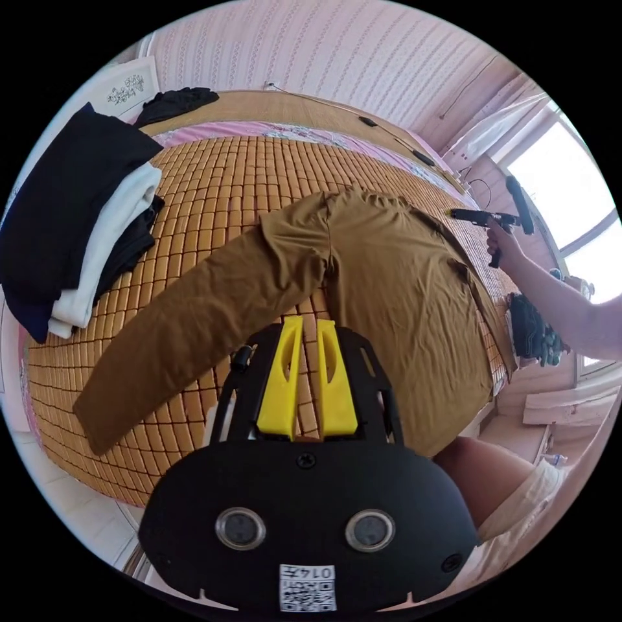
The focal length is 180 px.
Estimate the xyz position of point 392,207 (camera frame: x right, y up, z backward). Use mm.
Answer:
(230, 324, -456)

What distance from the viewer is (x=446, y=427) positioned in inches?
12.20

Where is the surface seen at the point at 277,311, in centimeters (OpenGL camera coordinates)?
(-5.8, 0.9, -27.8)

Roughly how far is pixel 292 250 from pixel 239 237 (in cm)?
9.9

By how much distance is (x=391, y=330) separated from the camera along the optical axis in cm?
33.1

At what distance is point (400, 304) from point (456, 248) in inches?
16.11

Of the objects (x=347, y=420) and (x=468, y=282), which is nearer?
(x=347, y=420)

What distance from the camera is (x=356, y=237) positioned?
1.214 ft

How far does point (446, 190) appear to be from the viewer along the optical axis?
2.490ft

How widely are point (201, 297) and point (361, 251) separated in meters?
0.314

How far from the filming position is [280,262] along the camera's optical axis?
0.299 metres

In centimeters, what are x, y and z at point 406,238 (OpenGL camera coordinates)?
(24.6, 21.1, -43.1)

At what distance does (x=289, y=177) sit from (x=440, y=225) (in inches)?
19.90

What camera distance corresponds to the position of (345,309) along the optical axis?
31.3 cm

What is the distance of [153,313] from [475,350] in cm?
75.4

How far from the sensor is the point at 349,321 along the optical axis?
0.309m

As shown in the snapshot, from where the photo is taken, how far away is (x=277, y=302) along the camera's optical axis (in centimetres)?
28.1

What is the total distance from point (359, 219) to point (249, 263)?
0.279 m

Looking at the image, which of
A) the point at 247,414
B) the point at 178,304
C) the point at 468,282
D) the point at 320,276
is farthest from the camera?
the point at 468,282

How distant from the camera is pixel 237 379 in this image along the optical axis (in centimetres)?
7.6

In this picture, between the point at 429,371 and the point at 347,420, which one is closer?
the point at 347,420

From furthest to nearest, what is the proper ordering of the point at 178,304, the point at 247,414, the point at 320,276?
the point at 320,276
the point at 178,304
the point at 247,414
